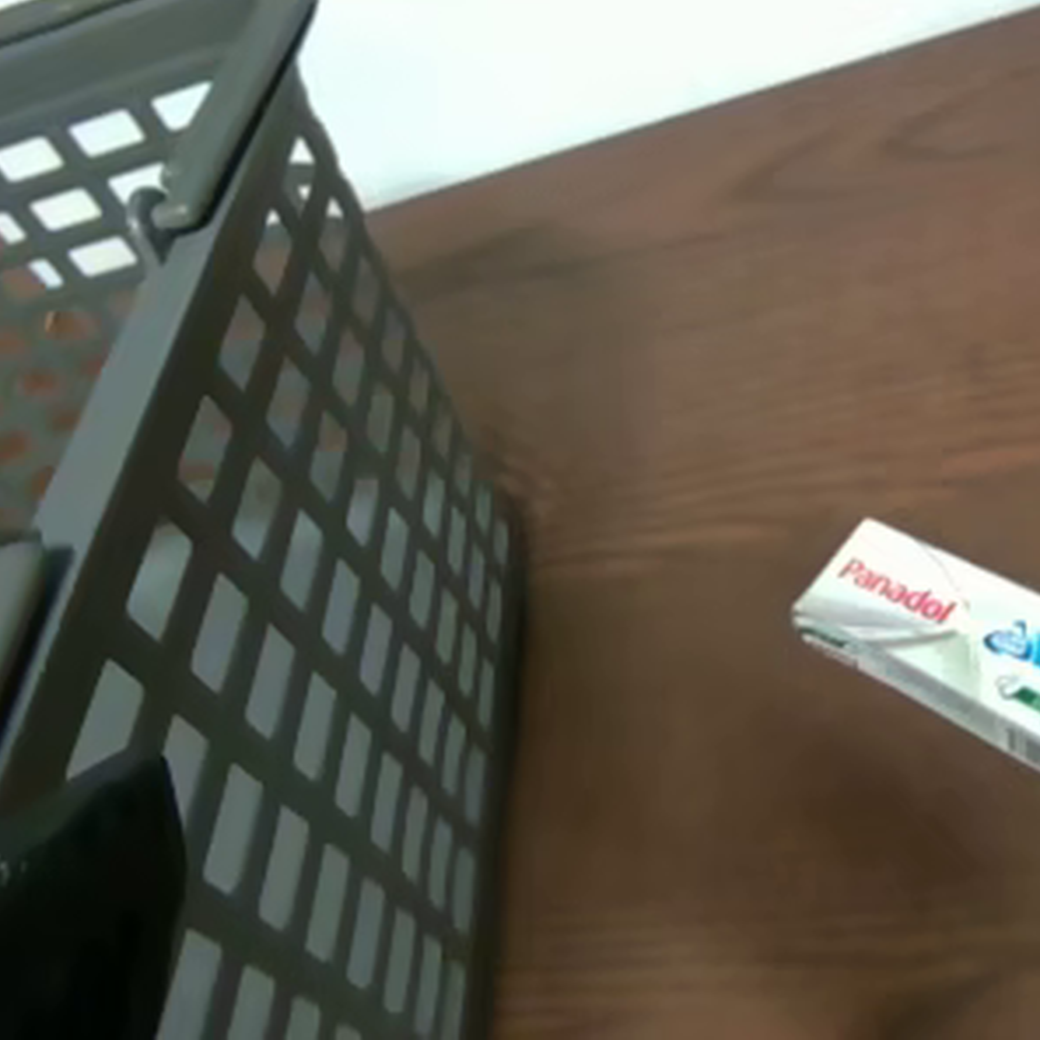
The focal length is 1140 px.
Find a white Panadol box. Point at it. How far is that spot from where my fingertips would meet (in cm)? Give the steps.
Where the fingertips would meet: at (658, 812), depth ≈ 9.5 cm
White Panadol box: at (999, 656), depth ≈ 38.7 cm
Forward = object depth - fingertip depth = 38.7 - 9.5 = 29.2 cm
Right of the fingertips ≈ 11.3 cm
Down from the fingertips ≈ 5.0 cm
Total distance = √(forward² + right² + down²) = √(29.2² + 11.3² + 5.0²) = 31.7 cm
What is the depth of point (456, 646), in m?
0.395
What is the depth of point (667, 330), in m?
0.593
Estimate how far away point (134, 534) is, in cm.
20.9
